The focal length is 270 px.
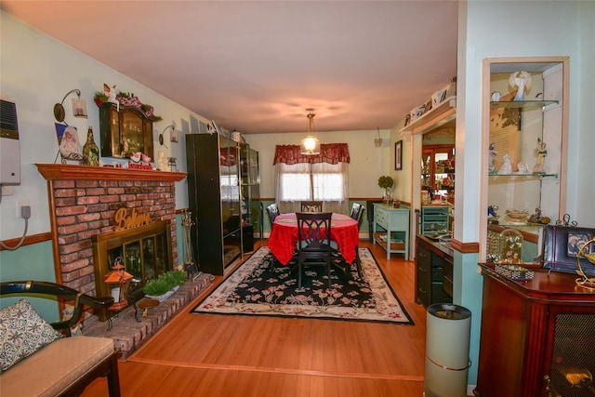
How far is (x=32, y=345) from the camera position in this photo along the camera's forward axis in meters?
1.41

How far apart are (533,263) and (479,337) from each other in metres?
0.55

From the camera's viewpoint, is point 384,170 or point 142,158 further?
point 384,170

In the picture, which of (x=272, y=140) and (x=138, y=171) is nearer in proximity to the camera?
(x=138, y=171)

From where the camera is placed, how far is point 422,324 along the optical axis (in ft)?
8.04

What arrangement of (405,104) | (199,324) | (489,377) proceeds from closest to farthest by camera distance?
(489,377) → (199,324) → (405,104)

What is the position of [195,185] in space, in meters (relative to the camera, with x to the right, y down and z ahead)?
(-1.45, -0.18, 3.83)

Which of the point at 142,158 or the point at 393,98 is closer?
the point at 142,158

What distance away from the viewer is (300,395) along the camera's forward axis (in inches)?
65.5

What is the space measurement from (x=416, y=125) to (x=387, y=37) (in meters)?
1.92

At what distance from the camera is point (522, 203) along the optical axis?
5.84 ft

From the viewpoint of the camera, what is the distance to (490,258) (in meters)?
1.64

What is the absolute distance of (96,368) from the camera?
144 cm

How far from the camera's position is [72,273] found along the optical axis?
2.06 m

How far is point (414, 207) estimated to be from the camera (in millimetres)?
4180

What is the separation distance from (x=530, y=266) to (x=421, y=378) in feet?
3.24

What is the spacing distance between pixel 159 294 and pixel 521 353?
2824 mm

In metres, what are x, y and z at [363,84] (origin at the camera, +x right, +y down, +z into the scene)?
(0.74, -1.28, 3.01)

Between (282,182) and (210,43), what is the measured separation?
390cm

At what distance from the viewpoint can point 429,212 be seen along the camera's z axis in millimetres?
4055

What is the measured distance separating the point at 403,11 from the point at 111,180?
271 cm

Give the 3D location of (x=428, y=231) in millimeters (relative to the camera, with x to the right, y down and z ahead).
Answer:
(1973, 492, 4070)

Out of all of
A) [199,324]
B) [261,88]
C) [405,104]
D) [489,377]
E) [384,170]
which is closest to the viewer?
[489,377]
